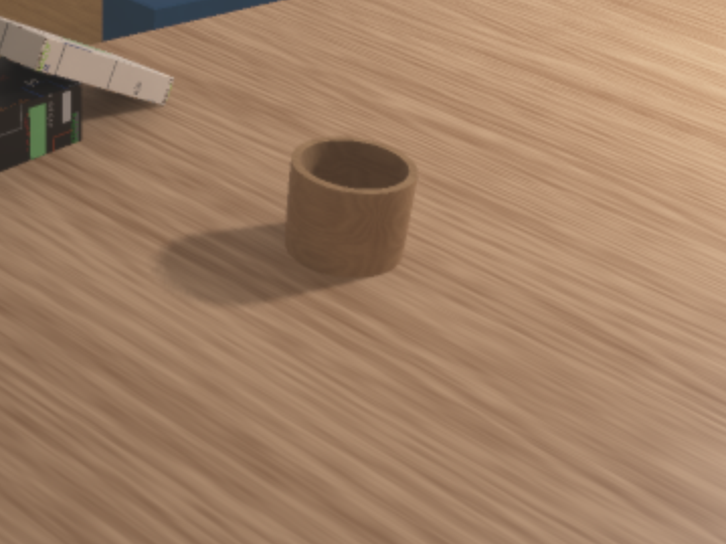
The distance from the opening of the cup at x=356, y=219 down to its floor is 0.035 m.
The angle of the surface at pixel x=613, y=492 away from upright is 90°.
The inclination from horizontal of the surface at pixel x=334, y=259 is 88°.
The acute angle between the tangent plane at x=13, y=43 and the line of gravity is 26°.
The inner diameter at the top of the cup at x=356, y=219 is 0.046 m.
